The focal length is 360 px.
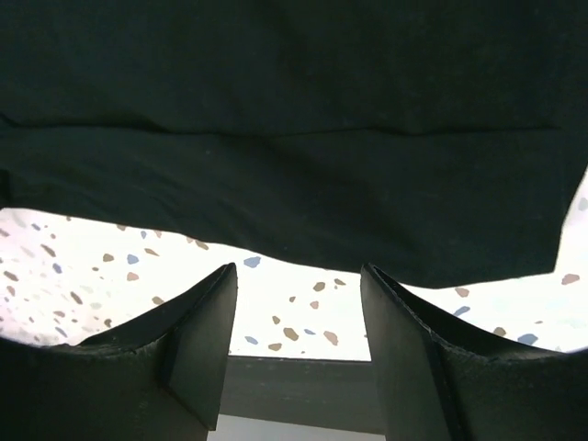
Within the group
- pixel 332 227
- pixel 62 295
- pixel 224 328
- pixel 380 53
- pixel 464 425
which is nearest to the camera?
pixel 464 425

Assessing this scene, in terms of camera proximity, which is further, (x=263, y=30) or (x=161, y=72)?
(x=161, y=72)

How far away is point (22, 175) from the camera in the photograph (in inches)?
12.76

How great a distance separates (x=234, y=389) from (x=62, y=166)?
0.302 meters

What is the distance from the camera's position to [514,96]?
0.187 meters

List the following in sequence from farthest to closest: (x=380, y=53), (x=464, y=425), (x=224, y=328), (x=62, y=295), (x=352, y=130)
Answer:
1. (x=62, y=295)
2. (x=352, y=130)
3. (x=380, y=53)
4. (x=224, y=328)
5. (x=464, y=425)

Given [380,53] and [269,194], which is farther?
[269,194]

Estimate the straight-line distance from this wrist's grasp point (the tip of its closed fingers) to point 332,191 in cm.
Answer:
10.8

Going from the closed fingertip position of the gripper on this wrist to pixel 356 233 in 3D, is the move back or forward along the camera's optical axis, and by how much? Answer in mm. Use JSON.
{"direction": "forward", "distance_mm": 109}

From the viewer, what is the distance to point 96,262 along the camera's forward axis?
0.380 metres

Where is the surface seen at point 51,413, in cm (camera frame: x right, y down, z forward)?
(-3.1, 2.3, 4.4)

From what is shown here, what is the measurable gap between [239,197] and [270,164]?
3.9 cm

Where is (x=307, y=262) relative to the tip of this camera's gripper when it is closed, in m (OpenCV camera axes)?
(0.006, 0.011, 0.138)

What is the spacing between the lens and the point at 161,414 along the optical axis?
2.72 inches

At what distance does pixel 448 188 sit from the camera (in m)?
0.223

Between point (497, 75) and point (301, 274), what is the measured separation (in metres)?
0.195

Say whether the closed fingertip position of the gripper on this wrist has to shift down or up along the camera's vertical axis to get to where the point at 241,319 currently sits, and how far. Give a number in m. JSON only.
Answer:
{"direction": "down", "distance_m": 0.075}

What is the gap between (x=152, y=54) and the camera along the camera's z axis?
9.15 inches

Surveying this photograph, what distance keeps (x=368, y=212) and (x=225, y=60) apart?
134 mm

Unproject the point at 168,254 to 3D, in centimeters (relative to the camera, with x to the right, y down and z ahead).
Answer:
(-12.4, 2.6, 33.8)

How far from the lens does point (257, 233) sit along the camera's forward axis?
0.284 meters

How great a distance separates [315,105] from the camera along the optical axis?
0.220 meters

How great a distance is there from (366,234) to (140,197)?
0.624ft

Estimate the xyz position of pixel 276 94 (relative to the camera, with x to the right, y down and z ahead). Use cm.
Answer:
(-1.6, -8.2, 22.4)

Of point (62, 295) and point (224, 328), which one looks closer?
point (224, 328)

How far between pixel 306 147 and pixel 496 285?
16.5 centimetres

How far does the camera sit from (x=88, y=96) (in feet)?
0.868
